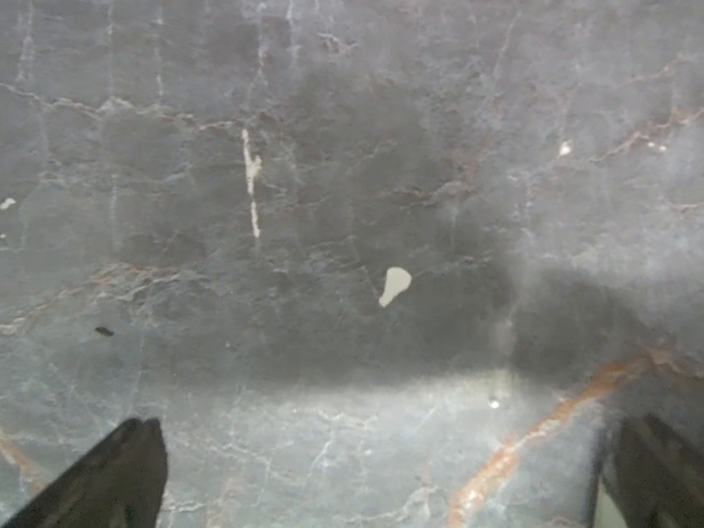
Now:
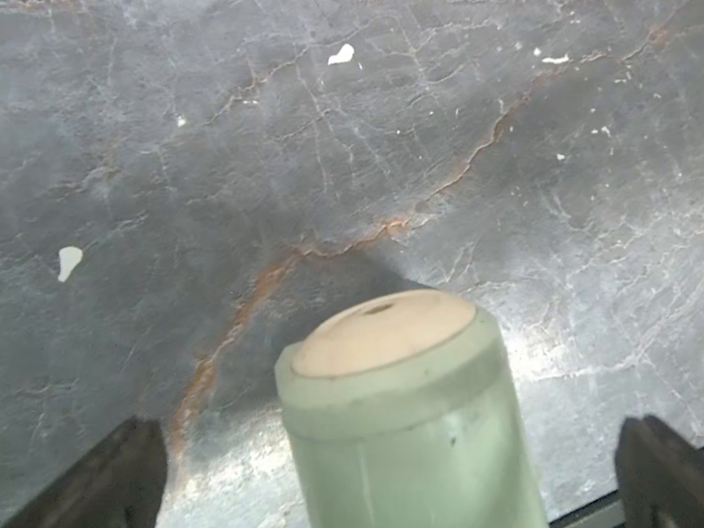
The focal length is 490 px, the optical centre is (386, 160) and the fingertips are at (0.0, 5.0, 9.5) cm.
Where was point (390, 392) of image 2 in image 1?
out of view
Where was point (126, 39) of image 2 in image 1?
[532, 16]
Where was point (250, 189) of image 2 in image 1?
[619, 262]
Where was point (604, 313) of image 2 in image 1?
out of view
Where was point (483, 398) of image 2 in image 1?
out of view
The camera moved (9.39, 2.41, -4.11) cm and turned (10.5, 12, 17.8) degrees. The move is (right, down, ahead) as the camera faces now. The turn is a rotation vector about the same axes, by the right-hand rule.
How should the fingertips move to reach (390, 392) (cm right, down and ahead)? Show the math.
Same point in image 1: out of view, so can't triangulate
Depth: about 9.8 cm
Right of the camera: about 0.1 cm
Down from the camera: about 4.4 cm
Offset = (right, down, depth) - fingertips = (0.1, 4.4, 9.8) - (0.0, 5.0, 9.5) = (0.1, -0.6, 0.3) cm
If I closed now, would that point be between the fingertips? maybe
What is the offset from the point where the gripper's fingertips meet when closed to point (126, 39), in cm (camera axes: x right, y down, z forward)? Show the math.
Same point in image 1: (532, 16)
Lens distortion: small
Without the rotation = (532, 16) rotated by (-10.5, -12, -17.8) degrees = (390, 92)
Shift in x = 390 - 126 = 264 px
Pixels from centre = 390 - 386 = 4 px
Depth = (focal length * move right - pixels from centre * move ahead) / shift = (490 * 9.39 - 4 * (-4.11)) / 264 = (4601.1 - (-16.44)) / 264 = 4617.54 / 264 = 17.5 cm
Right of the camera: about -9.3 cm
Down from the camera: about -4.1 cm
Offset = (right, down, depth) - fingertips = (-9.3, -4.1, 17.5) - (0.0, 5.0, 9.5) = (-9.3, -9.1, 8.0) cm
If I closed now, would that point be between the fingertips? no
